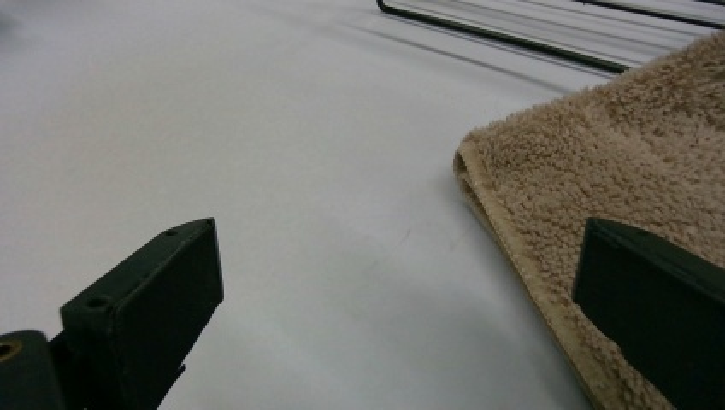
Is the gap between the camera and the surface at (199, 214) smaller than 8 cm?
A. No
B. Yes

A

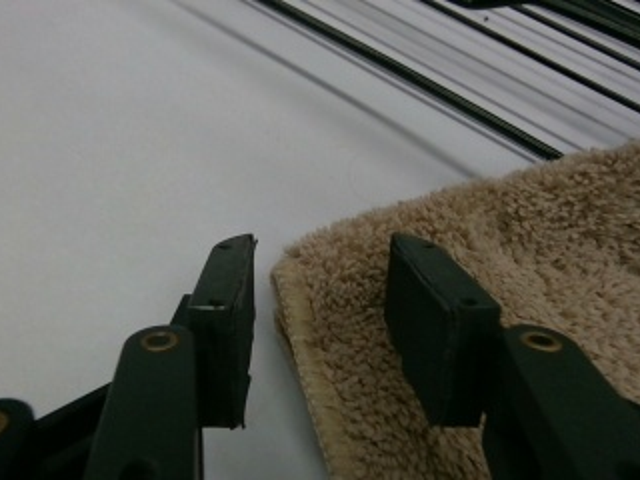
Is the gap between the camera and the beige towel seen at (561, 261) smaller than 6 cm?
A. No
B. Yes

A

